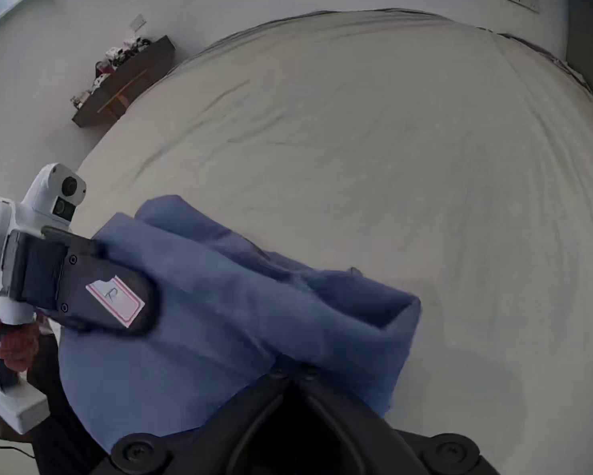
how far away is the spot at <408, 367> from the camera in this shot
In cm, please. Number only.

10

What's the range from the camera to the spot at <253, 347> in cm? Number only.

12

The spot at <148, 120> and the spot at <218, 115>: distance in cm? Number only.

34

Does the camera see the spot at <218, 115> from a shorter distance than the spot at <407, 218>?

No.

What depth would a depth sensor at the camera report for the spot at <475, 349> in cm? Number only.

9

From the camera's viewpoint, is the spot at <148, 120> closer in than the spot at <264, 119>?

No.

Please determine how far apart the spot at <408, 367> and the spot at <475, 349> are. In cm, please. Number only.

4

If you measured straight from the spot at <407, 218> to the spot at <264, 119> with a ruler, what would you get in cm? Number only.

22

